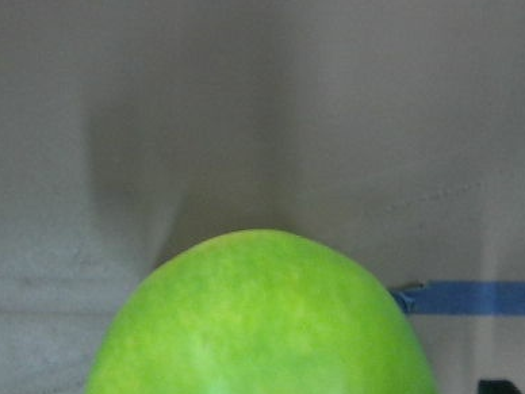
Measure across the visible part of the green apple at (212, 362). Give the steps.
Actual size ~ 7.4 cm
Edges: (95, 362), (426, 362)
Size in pixels = 426 - 95 = 331 px
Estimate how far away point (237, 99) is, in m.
0.159
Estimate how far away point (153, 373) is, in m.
0.127
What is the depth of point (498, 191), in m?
0.161
